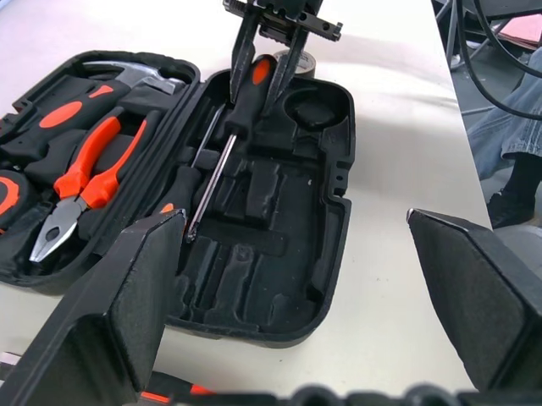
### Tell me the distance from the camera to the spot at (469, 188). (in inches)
10.9 inches

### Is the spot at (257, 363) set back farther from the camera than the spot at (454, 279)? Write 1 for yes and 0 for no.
1

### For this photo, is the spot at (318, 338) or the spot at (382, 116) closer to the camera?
the spot at (318, 338)

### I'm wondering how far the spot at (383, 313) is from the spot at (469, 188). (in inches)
5.6 inches

